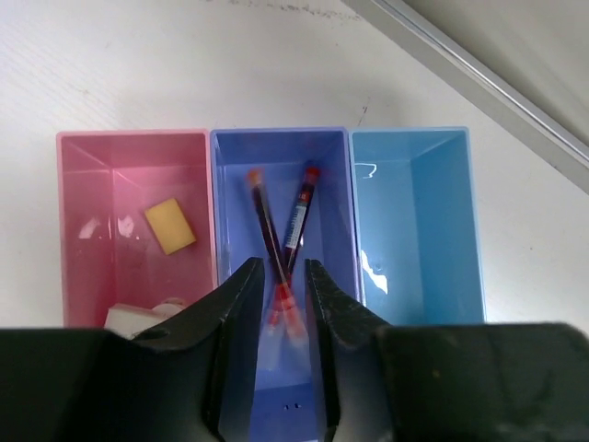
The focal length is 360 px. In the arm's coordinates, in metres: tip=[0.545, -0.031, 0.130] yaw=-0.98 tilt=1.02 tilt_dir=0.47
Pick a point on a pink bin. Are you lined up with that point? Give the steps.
Pink bin: pixel (115, 174)
Where the gripper would land if lowered straight down: (262, 266)
Error right in the picture ~ -0.100 m
Error up in the picture ~ 0.063 m
Picture right, in the arm's axes = (cos(yaw), sin(yaw)) = (cos(-0.98), sin(-0.98)) = (0.557, -0.830)
Picture up, in the arm's axes = (-sin(yaw), cos(yaw)) = (0.830, 0.557)
Move = error right * picture right + error up * picture up = -0.100 * (0.557, -0.830) + 0.063 * (0.830, 0.557) = (-0.003, 0.118) m
Target = tip + move = (0.545, -0.031) + (-0.003, 0.118) = (0.542, 0.087) m
Distance to move = sqrt((-0.003)**2 + 0.118**2) = 0.118 m
Lined up (within 0.02 m)? 0.118 >= 0.02, so no
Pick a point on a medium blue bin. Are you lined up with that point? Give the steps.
Medium blue bin: pixel (416, 225)
Where the gripper would land if lowered straight down: (262, 266)
Error right in the picture ~ 0.117 m
Error up in the picture ~ 0.030 m
Picture right, in the arm's axes = (cos(yaw), sin(yaw)) = (cos(-0.98), sin(-0.98)) = (0.557, -0.830)
Picture up, in the arm's axes = (-sin(yaw), cos(yaw)) = (0.830, 0.557)
Move = error right * picture right + error up * picture up = 0.117 * (0.557, -0.830) + 0.030 * (0.830, 0.557) = (0.090, -0.080) m
Target = tip + move = (0.545, -0.031) + (0.090, -0.080) = (0.635, -0.111) m
Distance to move = sqrt(0.090**2 + (-0.080)**2) = 0.120 m
Lined up (within 0.02 m)? 0.120 >= 0.02, so no
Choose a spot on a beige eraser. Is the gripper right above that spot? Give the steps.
Beige eraser: pixel (168, 223)
Where the gripper would land if lowered straight down: (262, 266)
Error right in the picture ~ -0.061 m
Error up in the picture ~ 0.029 m
Picture right, in the arm's axes = (cos(yaw), sin(yaw)) = (cos(-0.98), sin(-0.98)) = (0.557, -0.830)
Picture up, in the arm's axes = (-sin(yaw), cos(yaw)) = (0.830, 0.557)
Move = error right * picture right + error up * picture up = -0.061 * (0.557, -0.830) + 0.029 * (0.830, 0.557) = (-0.010, 0.067) m
Target = tip + move = (0.545, -0.031) + (-0.010, 0.067) = (0.535, 0.036) m
Distance to move = sqrt((-0.010)**2 + 0.067**2) = 0.068 m
Lined up (within 0.02 m)? 0.068 >= 0.02, so no
